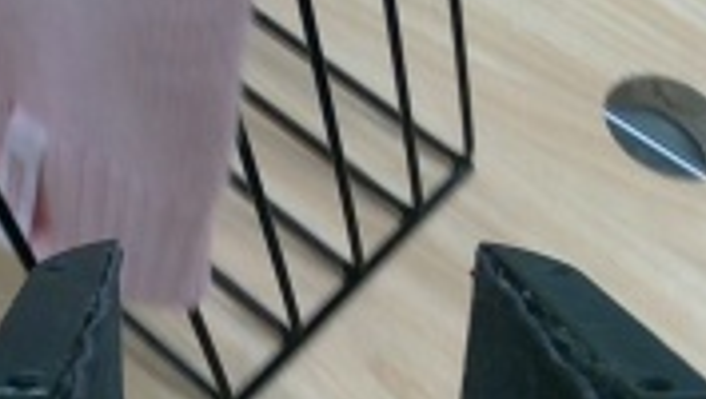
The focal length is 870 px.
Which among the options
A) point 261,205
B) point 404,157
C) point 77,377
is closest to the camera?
point 77,377

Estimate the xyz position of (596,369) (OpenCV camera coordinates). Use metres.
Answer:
(0.021, 0.015, 0.079)

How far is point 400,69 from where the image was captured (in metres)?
0.266

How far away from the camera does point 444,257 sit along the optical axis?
0.290m

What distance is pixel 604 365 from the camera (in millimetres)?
79

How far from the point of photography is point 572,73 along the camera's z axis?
351mm

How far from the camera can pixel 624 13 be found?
0.377m

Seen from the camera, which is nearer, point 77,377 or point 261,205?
point 77,377

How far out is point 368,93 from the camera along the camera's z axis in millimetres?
317

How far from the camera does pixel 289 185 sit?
291 millimetres

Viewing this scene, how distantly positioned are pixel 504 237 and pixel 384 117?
0.060 metres

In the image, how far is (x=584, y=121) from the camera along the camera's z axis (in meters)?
0.337

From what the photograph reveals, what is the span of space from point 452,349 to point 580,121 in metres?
0.112

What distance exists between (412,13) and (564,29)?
61mm

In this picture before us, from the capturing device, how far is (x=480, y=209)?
0.999ft

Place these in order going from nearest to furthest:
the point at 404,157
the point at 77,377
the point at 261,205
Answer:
the point at 77,377
the point at 261,205
the point at 404,157

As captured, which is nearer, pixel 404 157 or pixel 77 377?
pixel 77 377

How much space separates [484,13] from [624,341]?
0.291 metres

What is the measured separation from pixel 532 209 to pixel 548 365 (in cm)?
22.8

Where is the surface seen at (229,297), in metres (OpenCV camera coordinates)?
(-0.038, 0.030, 0.263)

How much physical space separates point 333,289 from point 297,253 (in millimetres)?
17

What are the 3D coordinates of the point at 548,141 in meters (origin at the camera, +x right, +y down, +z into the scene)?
(0.069, -0.020, 0.328)
